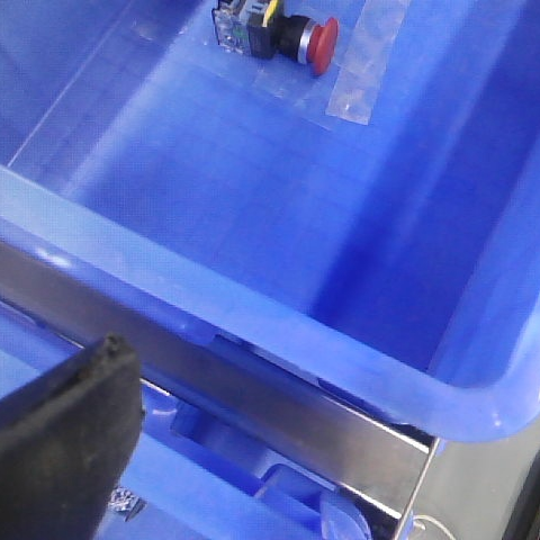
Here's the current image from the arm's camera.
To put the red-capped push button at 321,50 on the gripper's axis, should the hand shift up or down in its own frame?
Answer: Up.
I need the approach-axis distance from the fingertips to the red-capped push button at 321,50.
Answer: 0.300 meters.
